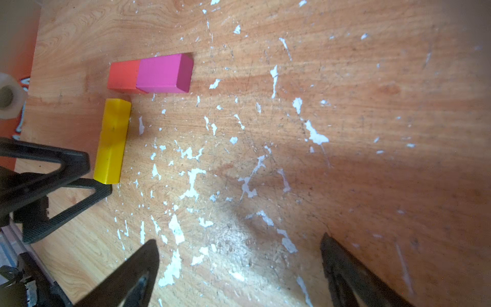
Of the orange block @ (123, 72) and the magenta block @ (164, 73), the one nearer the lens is the magenta block.
